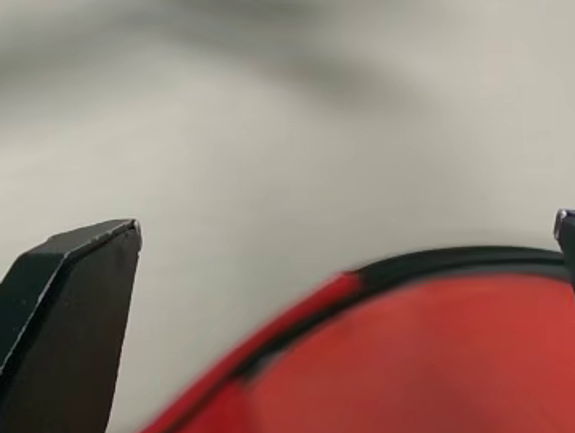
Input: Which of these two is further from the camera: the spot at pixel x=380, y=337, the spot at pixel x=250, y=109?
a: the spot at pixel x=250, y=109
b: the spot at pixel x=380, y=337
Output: a
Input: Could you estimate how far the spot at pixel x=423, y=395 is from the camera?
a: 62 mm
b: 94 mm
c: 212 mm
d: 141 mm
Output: c
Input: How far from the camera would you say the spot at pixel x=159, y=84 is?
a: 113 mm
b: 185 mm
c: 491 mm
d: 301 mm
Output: d
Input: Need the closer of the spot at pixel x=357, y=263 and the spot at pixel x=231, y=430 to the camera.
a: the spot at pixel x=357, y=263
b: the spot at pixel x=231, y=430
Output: b
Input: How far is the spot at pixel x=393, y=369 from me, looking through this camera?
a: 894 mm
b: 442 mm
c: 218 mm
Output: c
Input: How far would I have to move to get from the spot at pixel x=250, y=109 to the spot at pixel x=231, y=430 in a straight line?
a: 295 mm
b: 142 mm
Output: b
